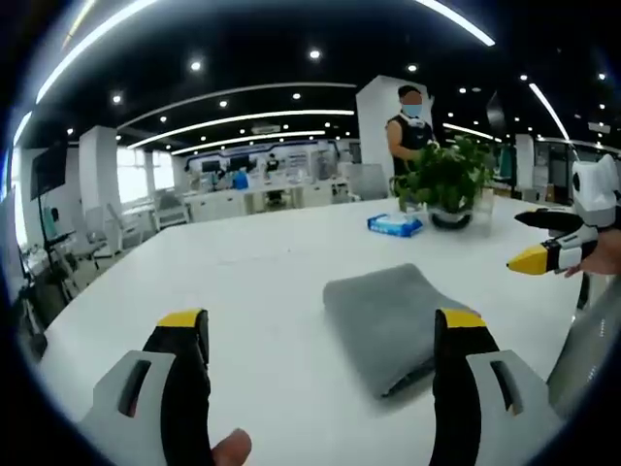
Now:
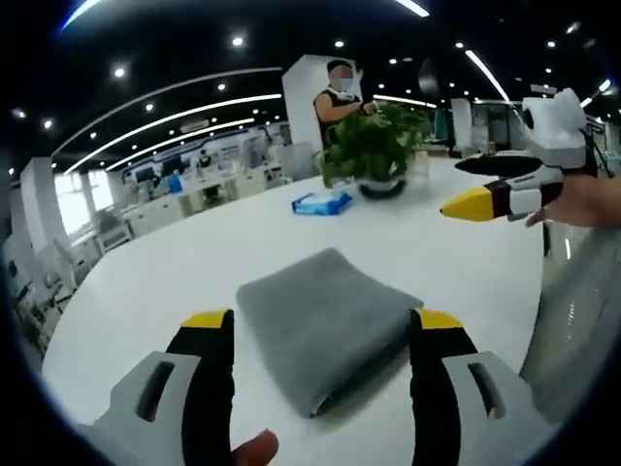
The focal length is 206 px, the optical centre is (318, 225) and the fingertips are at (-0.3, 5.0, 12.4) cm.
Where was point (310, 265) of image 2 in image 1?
[391, 274]
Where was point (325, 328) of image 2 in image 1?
[402, 326]
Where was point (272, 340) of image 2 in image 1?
[353, 331]
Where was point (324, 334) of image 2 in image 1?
[401, 331]
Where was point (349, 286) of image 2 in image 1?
[424, 297]
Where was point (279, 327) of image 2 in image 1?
[362, 321]
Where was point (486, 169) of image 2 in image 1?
[540, 222]
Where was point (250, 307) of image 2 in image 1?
[335, 301]
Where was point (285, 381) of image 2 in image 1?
[363, 365]
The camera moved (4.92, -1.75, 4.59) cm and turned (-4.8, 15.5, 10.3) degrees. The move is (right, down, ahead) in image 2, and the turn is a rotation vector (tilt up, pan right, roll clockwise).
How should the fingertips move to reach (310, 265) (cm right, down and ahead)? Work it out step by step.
Same point in image 1: (391, 274)
Lens distortion: too large to triangulate
Depth by eye ≈ 27.7 cm
Right of the camera = (x - centre x) × depth / focal length = (310 - 318) × 27.7 / 206 = -1.1 cm
Down from the camera = (y - centre y) × depth / focal length = (265 - 225) × 27.7 / 206 = 5.4 cm
From the fingertips = (right, down, depth) - fingertips = (-1.1, 5.4, 27.7) - (-0.3, 5.0, 12.4) = (-0.8, 0.4, 15.3) cm
Between the fingers? no
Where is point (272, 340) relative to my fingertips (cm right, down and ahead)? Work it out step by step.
Same point in image 1: (353, 331)
Lens distortion: too large to triangulate
Depth by eye ≈ 18.0 cm
Right of the camera ≈ -4.6 cm
Down from the camera ≈ 11.6 cm
From the fingertips = (right, down, depth) - fingertips = (-4.6, 11.6, 18.0) - (-0.3, 5.0, 12.4) = (-4.3, 6.6, 5.6) cm
Between the fingers? no
